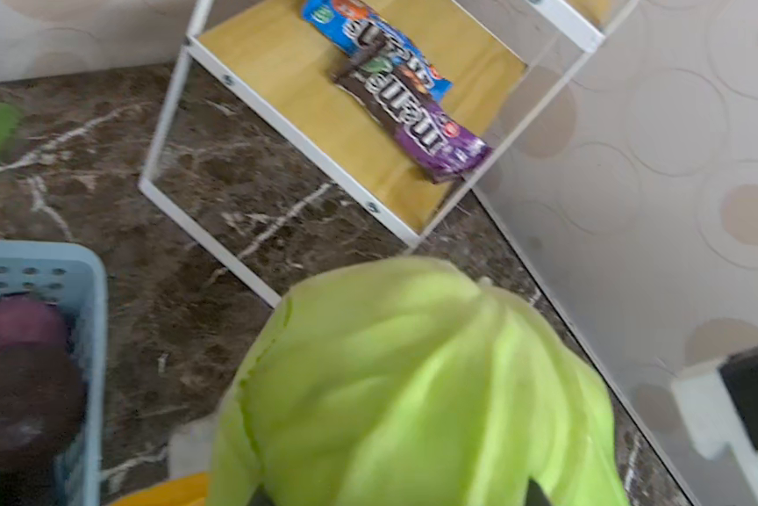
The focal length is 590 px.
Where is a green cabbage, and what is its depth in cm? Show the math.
Pixel: (416, 403)
Opposite edges: (211, 482), (621, 482)
Apparent size = 621 - 211 = 410 px
True size ≈ 6.3 cm
Depth = focal length × true size / apparent size = 590 × 6.3 / 410 = 9.1 cm
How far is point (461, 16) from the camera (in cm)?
60.3
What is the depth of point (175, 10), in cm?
57.8
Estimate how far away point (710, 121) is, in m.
0.59
